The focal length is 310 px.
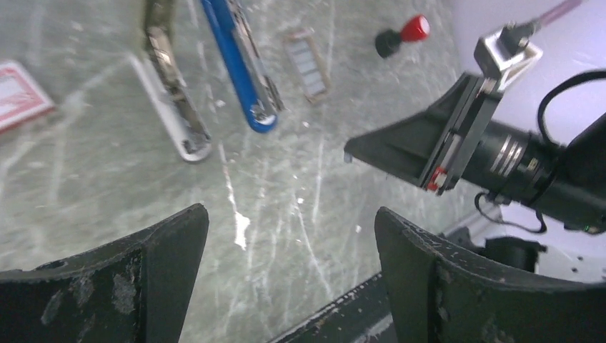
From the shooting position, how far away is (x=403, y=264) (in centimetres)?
10.4

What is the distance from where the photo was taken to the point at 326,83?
410mm

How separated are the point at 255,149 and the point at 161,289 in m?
0.25

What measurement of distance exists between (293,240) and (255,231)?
51 millimetres

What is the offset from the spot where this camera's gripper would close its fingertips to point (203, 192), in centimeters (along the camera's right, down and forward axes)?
(-8.9, 0.1, 14.8)

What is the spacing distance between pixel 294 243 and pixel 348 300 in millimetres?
117

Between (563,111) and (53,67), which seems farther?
(563,111)

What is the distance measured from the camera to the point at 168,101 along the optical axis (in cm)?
26.7

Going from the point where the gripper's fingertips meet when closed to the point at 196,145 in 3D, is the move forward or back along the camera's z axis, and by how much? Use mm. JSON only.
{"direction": "forward", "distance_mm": 134}

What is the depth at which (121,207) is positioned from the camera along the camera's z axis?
0.25 m

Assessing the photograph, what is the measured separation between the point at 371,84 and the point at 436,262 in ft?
1.42

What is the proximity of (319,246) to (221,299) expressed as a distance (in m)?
0.13

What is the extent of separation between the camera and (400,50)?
0.54m

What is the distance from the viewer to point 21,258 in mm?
213

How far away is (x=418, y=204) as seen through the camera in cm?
52.6

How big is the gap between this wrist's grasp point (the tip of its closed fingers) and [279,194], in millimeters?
203

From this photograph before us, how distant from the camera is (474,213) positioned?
658mm

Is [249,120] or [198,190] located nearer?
[198,190]

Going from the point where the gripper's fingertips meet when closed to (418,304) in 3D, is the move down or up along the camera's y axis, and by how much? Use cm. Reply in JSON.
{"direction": "down", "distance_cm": 2.1}

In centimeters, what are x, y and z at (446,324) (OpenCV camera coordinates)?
(3.5, 3.6, 7.3)

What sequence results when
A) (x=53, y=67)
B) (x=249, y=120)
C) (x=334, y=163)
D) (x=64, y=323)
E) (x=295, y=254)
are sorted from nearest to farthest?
(x=64, y=323) < (x=53, y=67) < (x=249, y=120) < (x=295, y=254) < (x=334, y=163)

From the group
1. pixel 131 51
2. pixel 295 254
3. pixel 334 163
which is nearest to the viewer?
pixel 131 51

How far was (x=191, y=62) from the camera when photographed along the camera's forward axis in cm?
30.1

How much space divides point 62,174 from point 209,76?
0.15 m

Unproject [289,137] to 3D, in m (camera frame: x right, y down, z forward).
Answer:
(-0.015, -0.043, 0.368)

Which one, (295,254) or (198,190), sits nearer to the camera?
(198,190)

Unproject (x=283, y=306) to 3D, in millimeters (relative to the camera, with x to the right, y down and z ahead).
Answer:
(-21, 148, 341)
